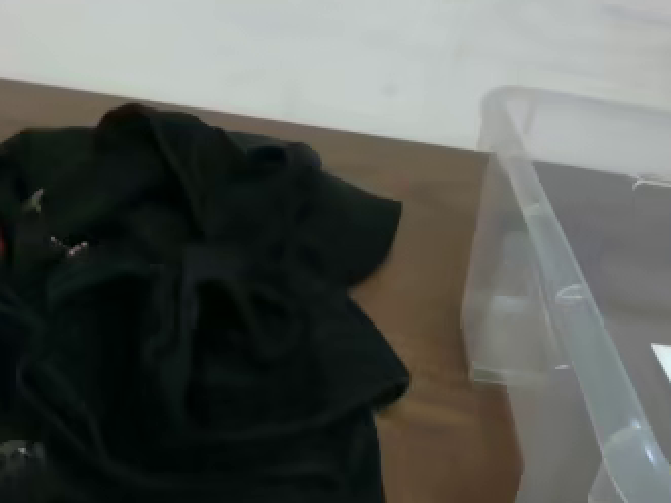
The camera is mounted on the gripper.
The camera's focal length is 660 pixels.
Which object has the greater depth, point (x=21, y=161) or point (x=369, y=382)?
point (x=21, y=161)

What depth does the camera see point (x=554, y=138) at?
35.2 centimeters

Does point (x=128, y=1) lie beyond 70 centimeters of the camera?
no

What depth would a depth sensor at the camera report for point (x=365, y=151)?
58.7 centimeters

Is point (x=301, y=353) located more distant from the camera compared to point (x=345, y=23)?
no

